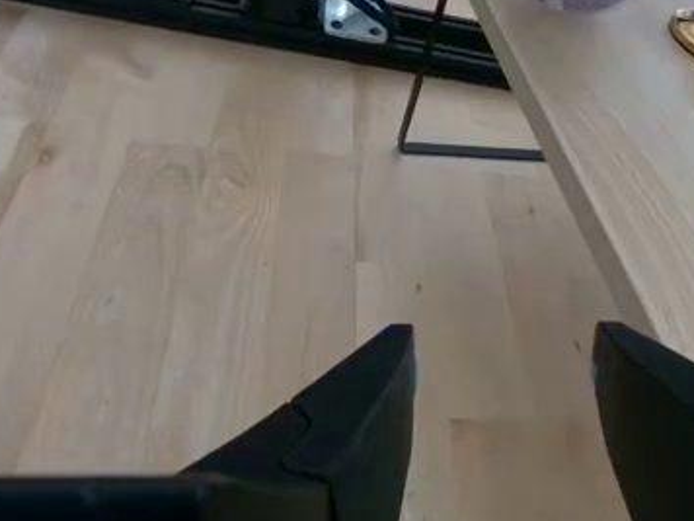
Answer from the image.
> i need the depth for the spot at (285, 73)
Approximately 0.49 m
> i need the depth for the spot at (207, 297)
Approximately 0.34 m
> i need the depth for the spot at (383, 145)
Approximately 0.45 m
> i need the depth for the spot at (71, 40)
Approximately 0.47 m
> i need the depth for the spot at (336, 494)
Approximately 0.06 m
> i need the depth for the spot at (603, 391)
Approximately 0.10 m
